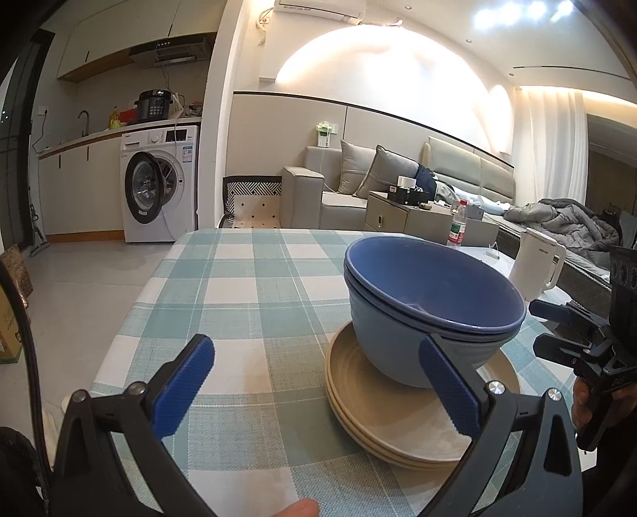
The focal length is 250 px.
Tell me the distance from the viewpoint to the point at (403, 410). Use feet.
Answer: 0.6 feet.
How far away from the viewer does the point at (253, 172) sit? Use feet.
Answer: 6.6 feet.
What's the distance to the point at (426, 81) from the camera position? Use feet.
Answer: 6.2 feet.
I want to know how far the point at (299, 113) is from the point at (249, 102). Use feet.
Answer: 1.5 feet.
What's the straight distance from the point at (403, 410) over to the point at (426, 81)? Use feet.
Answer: 9.6 feet.
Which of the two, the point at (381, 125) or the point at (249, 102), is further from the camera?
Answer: The point at (381, 125).
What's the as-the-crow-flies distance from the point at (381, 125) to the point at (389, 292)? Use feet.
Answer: 7.6 feet.
